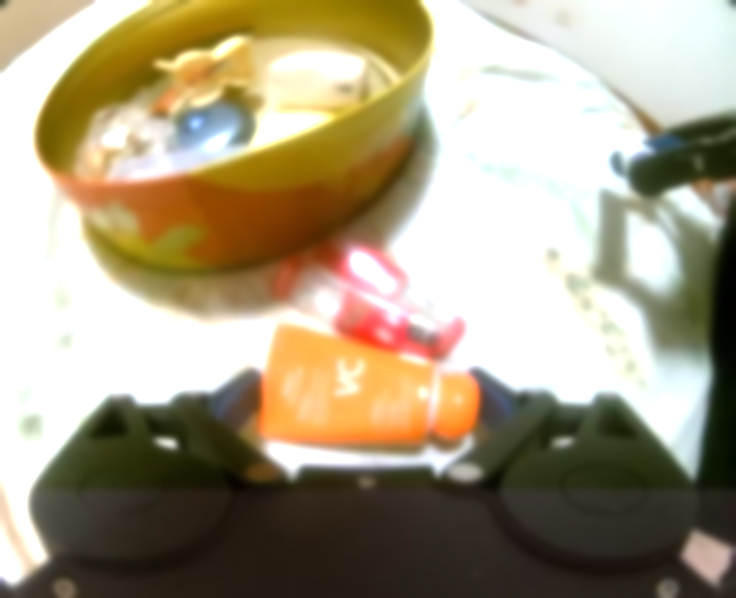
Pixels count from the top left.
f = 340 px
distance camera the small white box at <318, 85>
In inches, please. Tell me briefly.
Maybe 6.8in.
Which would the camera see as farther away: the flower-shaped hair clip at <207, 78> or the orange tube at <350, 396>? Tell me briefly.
The flower-shaped hair clip is more distant.
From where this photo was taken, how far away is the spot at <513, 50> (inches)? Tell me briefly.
Close to 10.7in.
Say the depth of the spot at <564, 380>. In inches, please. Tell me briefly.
6.0in.
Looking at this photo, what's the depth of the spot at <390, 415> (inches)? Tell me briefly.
4.9in from the camera.
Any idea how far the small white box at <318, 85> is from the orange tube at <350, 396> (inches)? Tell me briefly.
Just about 6.6in.
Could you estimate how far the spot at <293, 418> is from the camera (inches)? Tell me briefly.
Close to 5.1in.
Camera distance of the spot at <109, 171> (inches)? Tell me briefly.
5.5in, roughly.
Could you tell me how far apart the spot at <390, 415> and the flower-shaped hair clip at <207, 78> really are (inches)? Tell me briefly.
approx 9.3in
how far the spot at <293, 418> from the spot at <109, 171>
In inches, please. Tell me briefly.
Best guess: 6.3in.
